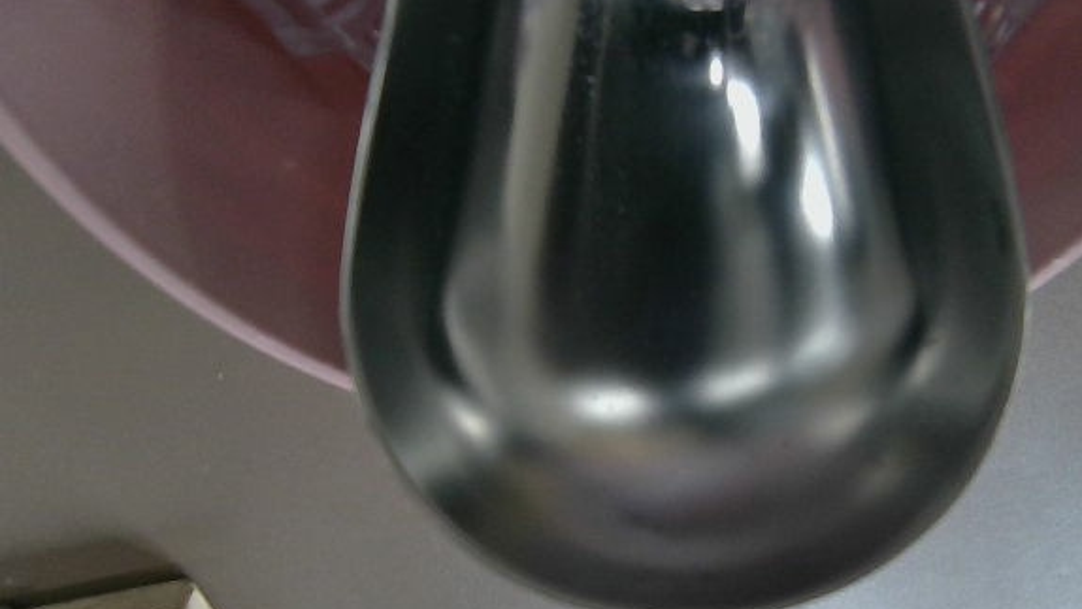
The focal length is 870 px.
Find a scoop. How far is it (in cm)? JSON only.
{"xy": [685, 287], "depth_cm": 11.8}
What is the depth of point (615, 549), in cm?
11.8
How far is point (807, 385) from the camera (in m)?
0.119
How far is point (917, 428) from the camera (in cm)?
12.5
